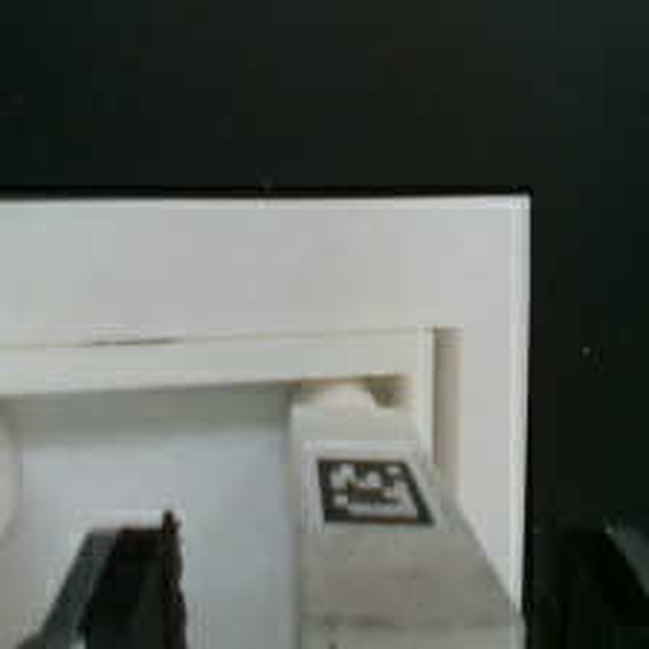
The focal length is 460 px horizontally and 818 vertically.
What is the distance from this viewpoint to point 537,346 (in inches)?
6.45

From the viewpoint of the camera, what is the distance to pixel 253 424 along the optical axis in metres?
0.15

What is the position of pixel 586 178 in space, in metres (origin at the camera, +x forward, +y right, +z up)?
(0.161, 0.090, 0.028)

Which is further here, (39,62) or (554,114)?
(554,114)

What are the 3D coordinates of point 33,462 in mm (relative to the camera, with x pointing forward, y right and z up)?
(144, -93, -25)

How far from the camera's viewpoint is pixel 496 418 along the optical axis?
0.13m

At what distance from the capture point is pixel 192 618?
0.505 feet

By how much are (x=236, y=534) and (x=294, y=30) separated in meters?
0.10

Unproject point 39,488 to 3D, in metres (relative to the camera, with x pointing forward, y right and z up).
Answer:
(0.145, -0.092, -0.030)

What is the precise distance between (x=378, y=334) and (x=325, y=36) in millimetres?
58

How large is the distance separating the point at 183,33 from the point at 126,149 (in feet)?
0.09

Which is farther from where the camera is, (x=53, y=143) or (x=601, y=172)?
(x=601, y=172)

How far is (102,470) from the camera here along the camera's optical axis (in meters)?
0.15

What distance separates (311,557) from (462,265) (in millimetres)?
73

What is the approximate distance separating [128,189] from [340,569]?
104 mm

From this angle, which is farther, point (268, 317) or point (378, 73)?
point (378, 73)

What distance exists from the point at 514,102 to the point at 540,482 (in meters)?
0.08

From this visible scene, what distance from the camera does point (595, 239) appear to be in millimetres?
163

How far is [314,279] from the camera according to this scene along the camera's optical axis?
12.4 cm

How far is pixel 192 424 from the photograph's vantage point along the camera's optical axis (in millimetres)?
149

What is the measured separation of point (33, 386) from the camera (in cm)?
11.9
